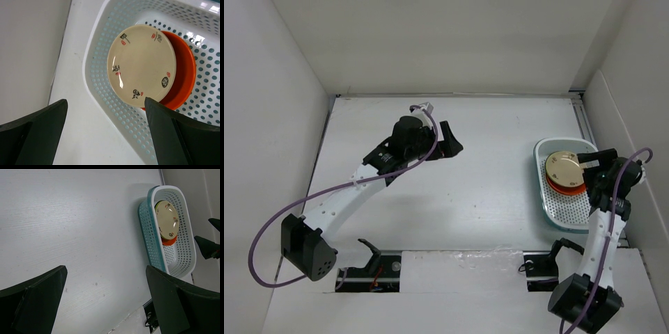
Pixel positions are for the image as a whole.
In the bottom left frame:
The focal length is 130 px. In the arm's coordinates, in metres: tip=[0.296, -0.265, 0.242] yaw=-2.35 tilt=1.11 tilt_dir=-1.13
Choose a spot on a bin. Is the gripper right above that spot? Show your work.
Bin: pixel (148, 234)
Going straight down, the gripper lands at: (56, 268)
Gap right in the picture ≈ 0.307 m
Gap up in the picture ≈ 0.122 m
Picture right, in the arm's axes = (cos(yaw), sin(yaw)) = (cos(-2.35), sin(-2.35)) = (-0.703, -0.711)
Picture up, in the arm's axes = (-sin(yaw), cos(yaw)) = (0.711, -0.703)
Move = gap right × picture right + gap up × picture up = 0.307 × (-0.703, -0.711) + 0.122 × (0.711, -0.703) = (-0.129, -0.304) m
New position = tip + move = (0.296, -0.265) + (-0.129, -0.304) = (0.167, -0.569) m
Distance to move = √((-0.129)² + (-0.304)²) = 0.330 m
Lined up (within 0.02 m)? 0.330 ≥ 0.02, so no
